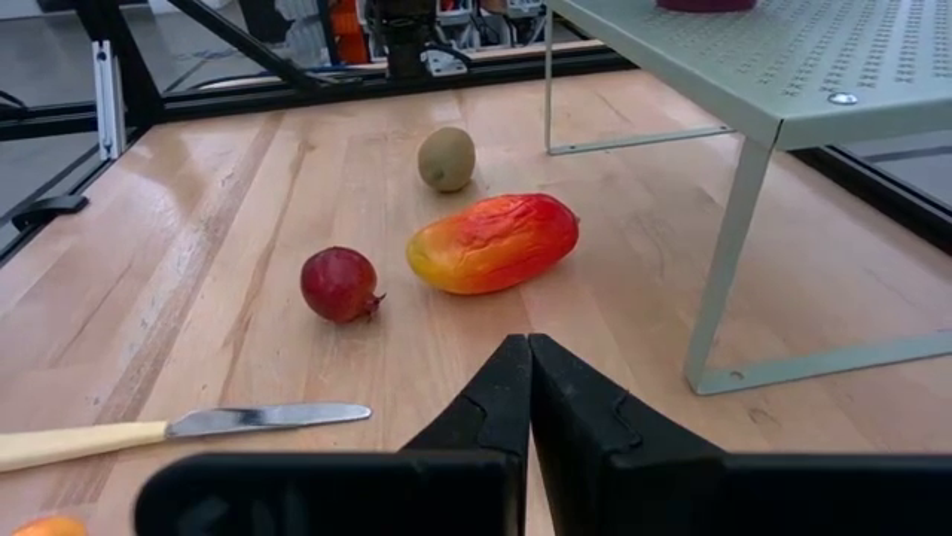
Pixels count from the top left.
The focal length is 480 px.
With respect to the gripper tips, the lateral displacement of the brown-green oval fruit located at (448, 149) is 3.9 centimetres to the left.
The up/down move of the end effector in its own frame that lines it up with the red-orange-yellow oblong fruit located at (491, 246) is 4.1 centimetres down.
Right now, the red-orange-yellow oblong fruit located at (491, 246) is 20.7 centimetres from the gripper tips.
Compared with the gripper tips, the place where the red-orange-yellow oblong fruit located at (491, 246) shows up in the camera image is higher.
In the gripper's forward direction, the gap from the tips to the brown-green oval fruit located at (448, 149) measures 34.7 centimetres.
